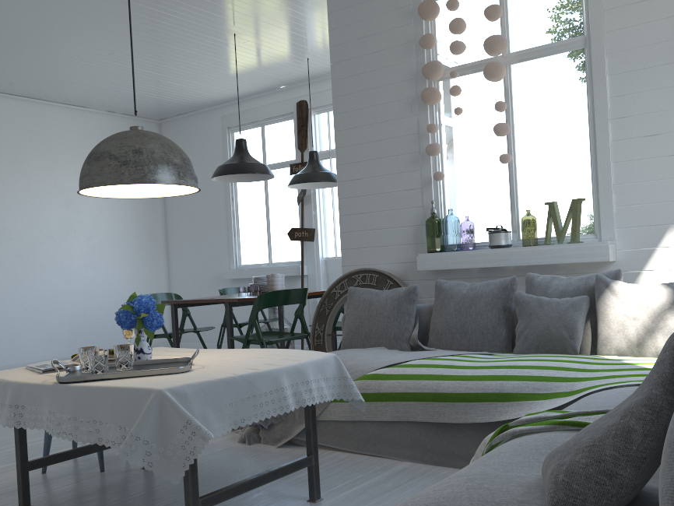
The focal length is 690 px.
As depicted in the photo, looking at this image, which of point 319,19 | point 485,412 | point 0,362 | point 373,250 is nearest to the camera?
point 485,412

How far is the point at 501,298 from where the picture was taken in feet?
15.2

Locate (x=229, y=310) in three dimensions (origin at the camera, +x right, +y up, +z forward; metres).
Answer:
(-0.98, -0.54, 6.38)

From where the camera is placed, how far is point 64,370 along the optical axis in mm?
3498

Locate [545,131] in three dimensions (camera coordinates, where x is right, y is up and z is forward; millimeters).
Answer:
(1518, 881, 5014)

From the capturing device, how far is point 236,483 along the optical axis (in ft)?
9.78

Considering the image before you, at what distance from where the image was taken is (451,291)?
4878mm

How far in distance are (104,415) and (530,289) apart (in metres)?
2.82

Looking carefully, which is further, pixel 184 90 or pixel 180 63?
pixel 184 90

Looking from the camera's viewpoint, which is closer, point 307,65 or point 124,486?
point 124,486

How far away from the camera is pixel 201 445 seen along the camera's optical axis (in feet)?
8.83

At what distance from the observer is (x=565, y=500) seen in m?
1.55

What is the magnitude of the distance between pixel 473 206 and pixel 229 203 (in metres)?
5.54

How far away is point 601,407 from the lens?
2716 mm

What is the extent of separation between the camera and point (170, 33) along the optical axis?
7273mm

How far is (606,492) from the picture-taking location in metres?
1.51

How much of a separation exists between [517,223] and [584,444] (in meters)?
3.69

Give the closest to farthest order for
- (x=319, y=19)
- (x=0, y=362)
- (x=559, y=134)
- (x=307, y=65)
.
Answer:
(x=559, y=134) → (x=319, y=19) → (x=307, y=65) → (x=0, y=362)

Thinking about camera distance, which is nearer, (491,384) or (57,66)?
(491,384)

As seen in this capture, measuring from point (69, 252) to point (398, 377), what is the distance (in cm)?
704

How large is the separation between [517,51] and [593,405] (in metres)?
3.18

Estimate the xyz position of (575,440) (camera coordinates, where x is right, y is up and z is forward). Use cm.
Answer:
(58, -46, 164)

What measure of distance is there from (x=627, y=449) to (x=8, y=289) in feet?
29.6
